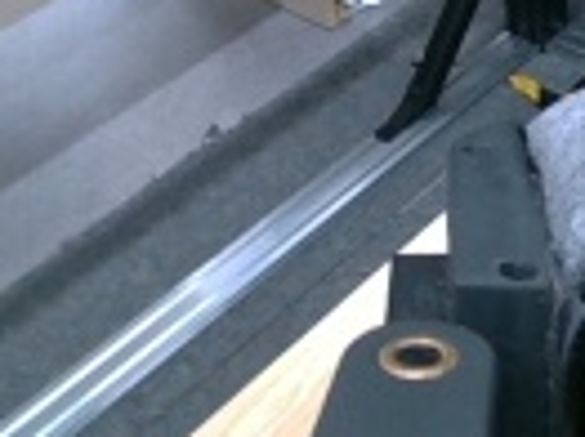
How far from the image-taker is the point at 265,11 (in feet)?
6.107

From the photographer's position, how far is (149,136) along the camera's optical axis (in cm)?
165.5

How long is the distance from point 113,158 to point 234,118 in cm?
20.4

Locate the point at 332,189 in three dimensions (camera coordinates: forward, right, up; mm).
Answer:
(1470, 64, 45)

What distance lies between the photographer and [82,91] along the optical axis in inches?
70.24

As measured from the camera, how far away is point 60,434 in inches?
50.28

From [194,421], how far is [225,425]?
0.750m

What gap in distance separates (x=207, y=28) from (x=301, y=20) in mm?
181

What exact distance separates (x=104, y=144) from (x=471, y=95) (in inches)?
24.15

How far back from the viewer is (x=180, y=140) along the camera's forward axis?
5.350 ft

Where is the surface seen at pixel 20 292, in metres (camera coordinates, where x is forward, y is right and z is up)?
(1.465, -0.380, -0.101)

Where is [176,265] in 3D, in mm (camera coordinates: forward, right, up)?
(1431, -160, -64)

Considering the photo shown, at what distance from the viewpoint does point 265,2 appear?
1878 millimetres

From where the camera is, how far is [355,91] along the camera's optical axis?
5.337 ft

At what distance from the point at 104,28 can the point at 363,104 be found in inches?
23.84

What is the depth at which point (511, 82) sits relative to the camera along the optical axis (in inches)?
62.17

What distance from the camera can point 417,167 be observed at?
148.6 centimetres

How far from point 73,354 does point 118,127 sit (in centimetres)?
47.2
